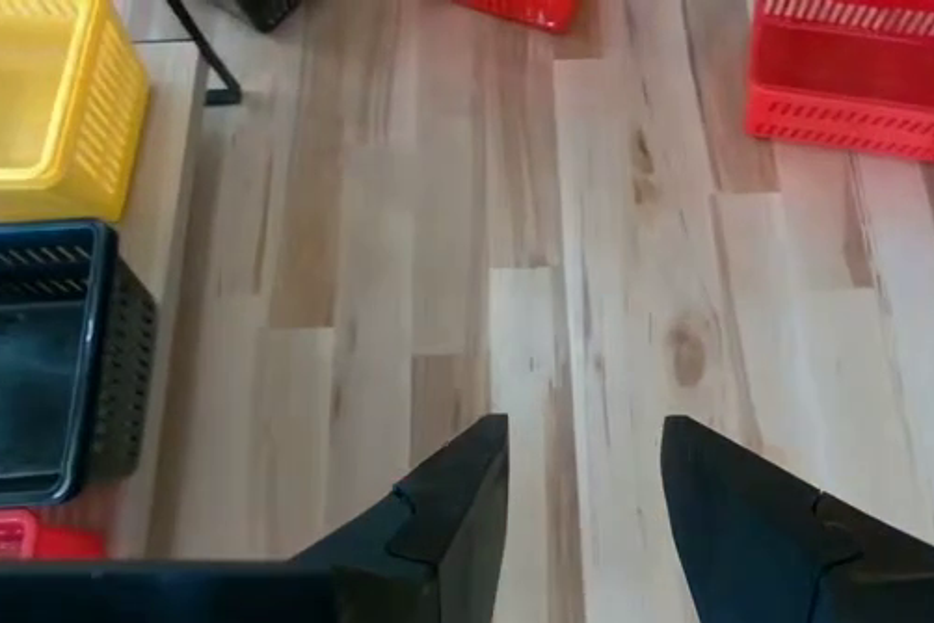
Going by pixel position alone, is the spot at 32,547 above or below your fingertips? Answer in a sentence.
The spot at 32,547 appears below the fingertips in the image.
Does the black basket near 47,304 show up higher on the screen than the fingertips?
Yes.
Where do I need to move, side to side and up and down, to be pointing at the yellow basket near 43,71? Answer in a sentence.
Adjust 0.283 m left and 0.082 m up.
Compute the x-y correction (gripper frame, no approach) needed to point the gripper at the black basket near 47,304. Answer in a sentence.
You'd move 0.254 m left and 0.028 m down.
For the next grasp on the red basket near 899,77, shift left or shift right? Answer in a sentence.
I'm going with right.
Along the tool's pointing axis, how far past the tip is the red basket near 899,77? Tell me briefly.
Something like 0.323 m.
